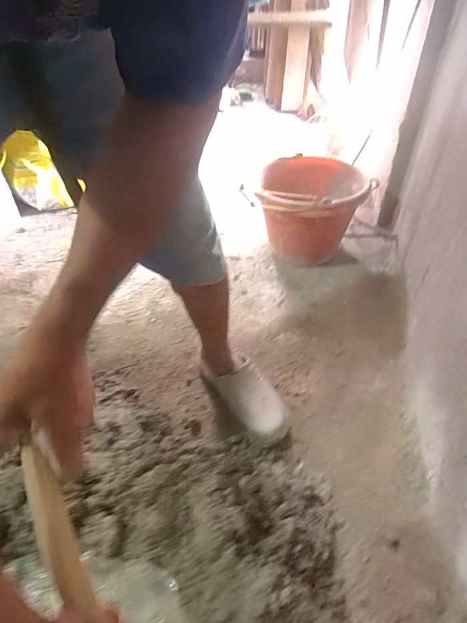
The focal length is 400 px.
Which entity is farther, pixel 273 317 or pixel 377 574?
pixel 273 317

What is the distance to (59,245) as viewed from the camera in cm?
121.3

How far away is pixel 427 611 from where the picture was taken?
1.808ft

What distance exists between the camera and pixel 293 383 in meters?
0.847

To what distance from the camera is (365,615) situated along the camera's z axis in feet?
1.846

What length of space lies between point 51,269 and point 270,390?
743 mm

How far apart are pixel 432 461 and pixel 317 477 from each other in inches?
7.38

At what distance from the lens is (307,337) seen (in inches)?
35.95

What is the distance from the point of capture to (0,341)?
36.39 inches

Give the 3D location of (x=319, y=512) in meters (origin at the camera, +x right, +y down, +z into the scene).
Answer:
(0.137, 0.322, 0.644)

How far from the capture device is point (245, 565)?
0.523 meters

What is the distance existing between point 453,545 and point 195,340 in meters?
0.600

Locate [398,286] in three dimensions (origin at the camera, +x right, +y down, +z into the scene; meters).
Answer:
(0.406, -0.061, 0.990)

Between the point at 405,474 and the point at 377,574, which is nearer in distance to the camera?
the point at 377,574

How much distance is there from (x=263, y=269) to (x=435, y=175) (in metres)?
0.463

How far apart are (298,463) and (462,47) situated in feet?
2.618

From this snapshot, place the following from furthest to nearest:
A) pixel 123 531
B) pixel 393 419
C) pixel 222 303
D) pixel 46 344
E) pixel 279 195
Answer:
pixel 279 195
pixel 393 419
pixel 222 303
pixel 123 531
pixel 46 344

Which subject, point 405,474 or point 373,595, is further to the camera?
point 405,474

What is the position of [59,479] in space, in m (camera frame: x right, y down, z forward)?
(-0.143, 0.138, 0.331)

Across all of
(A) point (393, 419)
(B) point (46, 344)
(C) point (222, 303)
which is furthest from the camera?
(A) point (393, 419)

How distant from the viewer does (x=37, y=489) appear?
32.4 cm

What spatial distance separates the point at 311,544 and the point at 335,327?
0.479 metres

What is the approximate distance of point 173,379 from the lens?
848mm
